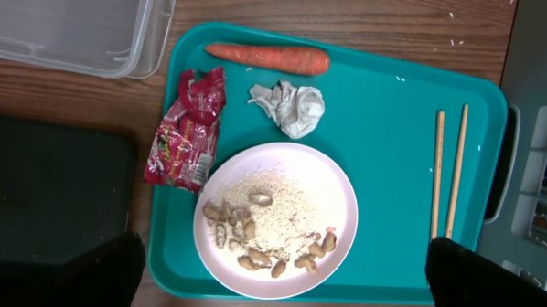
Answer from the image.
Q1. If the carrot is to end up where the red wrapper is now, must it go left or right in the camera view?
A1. left

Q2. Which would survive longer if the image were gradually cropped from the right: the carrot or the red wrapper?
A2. the red wrapper

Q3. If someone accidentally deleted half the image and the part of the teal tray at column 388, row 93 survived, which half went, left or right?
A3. left

